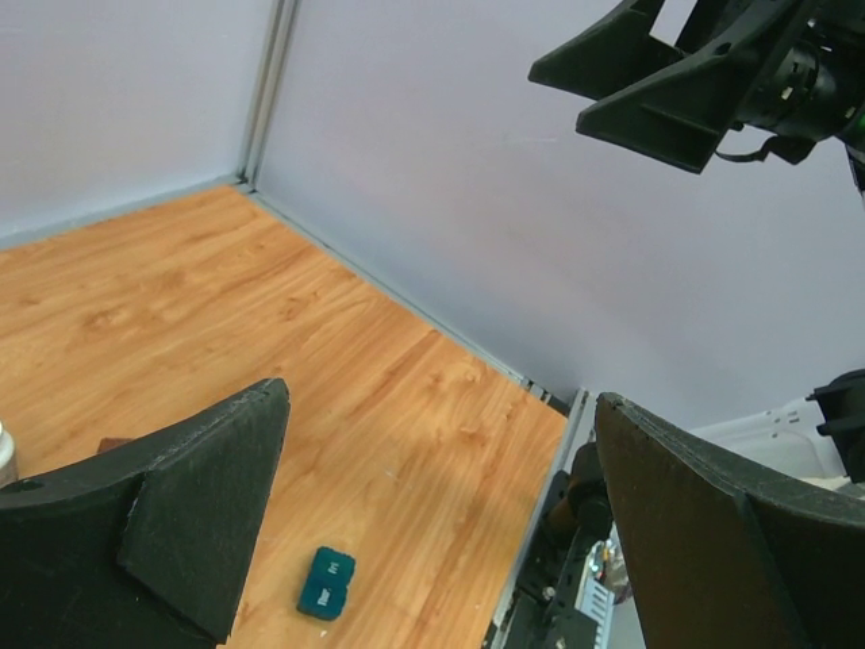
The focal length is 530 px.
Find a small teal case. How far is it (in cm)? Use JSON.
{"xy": [326, 583], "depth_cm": 48.0}
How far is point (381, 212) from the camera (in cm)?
93.0
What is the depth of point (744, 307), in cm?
75.5
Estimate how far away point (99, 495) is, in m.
0.069
